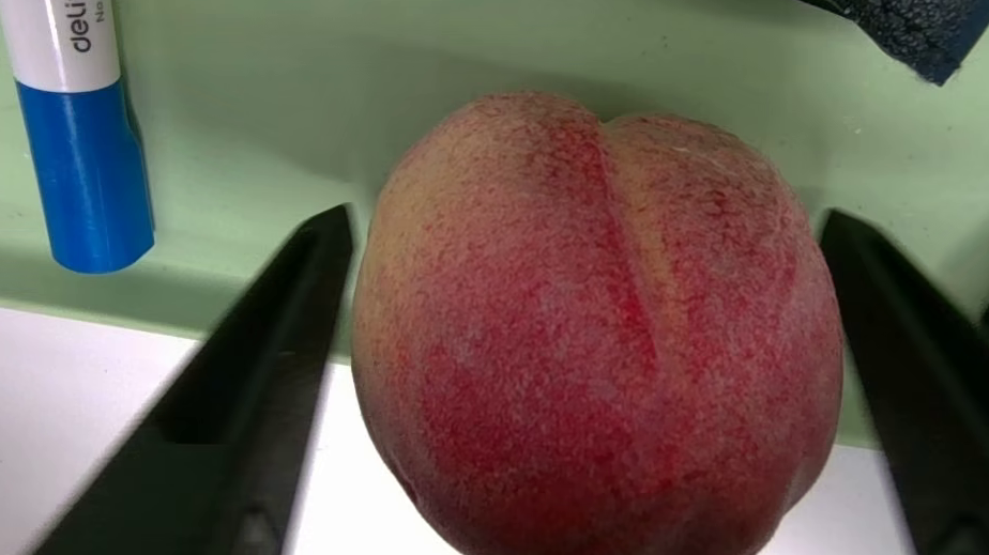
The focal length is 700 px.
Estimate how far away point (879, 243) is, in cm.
10.3
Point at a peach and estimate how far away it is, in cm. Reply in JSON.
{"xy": [599, 359], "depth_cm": 7.0}
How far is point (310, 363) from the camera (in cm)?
9.7
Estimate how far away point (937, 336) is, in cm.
8.8
